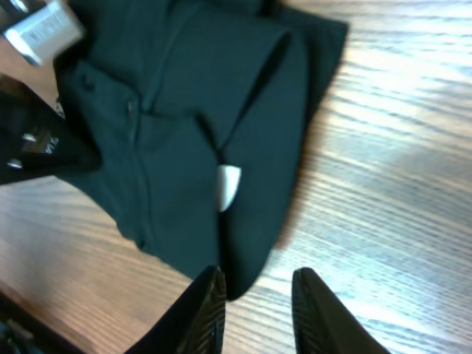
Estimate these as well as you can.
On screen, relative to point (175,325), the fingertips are higher.
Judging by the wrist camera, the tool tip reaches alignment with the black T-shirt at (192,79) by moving up.
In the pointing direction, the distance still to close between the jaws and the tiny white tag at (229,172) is 5.3 in.
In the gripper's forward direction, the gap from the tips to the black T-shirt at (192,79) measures 5.9 in.
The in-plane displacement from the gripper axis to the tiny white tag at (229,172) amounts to 0.7 in to the left and 1.4 in down.
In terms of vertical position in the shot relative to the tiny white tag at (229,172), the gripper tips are further down.
